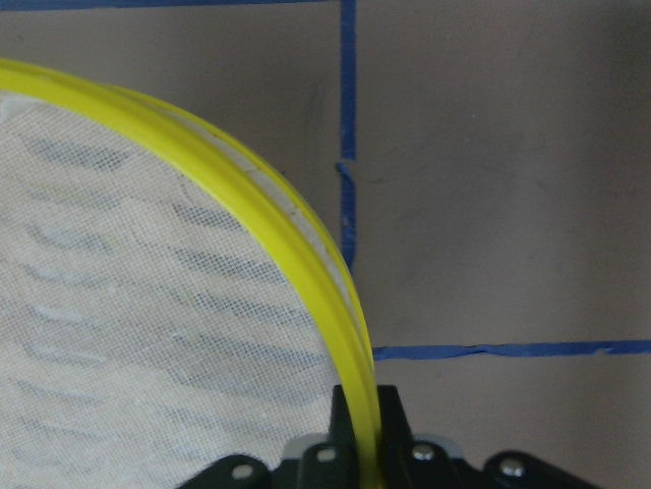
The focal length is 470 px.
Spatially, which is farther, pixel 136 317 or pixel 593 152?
pixel 593 152

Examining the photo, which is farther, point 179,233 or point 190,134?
point 179,233

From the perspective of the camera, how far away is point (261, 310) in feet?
0.499

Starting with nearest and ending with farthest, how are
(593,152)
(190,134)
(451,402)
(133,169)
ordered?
(190,134) < (133,169) < (593,152) < (451,402)

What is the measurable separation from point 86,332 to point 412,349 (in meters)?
0.227

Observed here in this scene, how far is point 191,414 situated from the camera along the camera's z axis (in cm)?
16.3

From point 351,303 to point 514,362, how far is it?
0.236 metres

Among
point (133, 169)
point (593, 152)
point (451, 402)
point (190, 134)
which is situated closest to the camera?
point (190, 134)

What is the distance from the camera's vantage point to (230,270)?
0.491 ft

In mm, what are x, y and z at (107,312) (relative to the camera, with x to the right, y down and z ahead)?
(-73, 22, 156)

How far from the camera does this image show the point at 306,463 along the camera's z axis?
0.112 metres

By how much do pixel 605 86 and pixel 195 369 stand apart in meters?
0.307

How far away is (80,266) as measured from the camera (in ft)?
0.502

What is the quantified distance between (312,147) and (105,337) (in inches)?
7.59

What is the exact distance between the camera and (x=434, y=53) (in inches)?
12.00

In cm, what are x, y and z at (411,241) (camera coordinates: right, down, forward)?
(5.7, -0.2, 32.1)

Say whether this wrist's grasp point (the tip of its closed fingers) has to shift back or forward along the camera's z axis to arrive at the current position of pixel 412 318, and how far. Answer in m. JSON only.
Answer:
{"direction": "forward", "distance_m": 0.168}

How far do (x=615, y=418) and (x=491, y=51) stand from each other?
0.271 m

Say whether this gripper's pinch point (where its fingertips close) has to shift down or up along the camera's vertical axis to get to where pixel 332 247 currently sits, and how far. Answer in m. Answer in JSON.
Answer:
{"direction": "up", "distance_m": 0.057}

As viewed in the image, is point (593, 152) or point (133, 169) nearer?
point (133, 169)

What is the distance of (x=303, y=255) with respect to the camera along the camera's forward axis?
11.8 centimetres

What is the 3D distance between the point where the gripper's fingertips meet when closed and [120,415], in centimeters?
8.4

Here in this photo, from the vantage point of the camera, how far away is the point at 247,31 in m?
0.303

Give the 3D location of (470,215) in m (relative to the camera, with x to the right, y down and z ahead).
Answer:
(0.096, -0.020, 0.319)

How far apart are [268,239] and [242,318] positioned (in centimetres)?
4.7

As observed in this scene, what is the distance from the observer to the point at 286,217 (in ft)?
0.391

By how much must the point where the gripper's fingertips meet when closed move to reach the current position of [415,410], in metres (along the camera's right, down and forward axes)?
(0.051, 0.060, 0.177)
